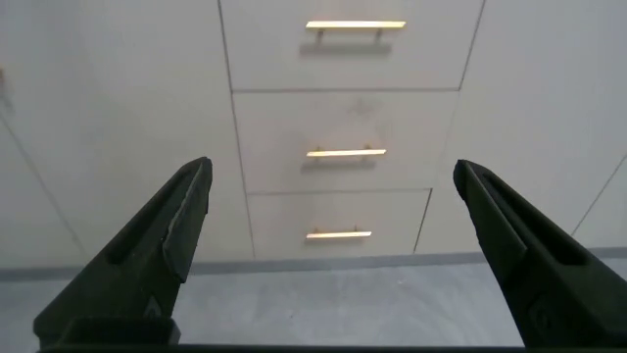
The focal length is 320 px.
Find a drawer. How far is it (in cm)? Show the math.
Location: (284, 58)
Edge pixels: (227, 45), (470, 45)
Size in the image = 470 - 227 = 243 px
Real size ≈ 41.0 cm
Distance from the camera = focal length × real size / size in the image = 320 × 41.0 / 243 = 54.0 cm
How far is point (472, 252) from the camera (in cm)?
88.8
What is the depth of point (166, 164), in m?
0.639
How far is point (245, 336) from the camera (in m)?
0.725
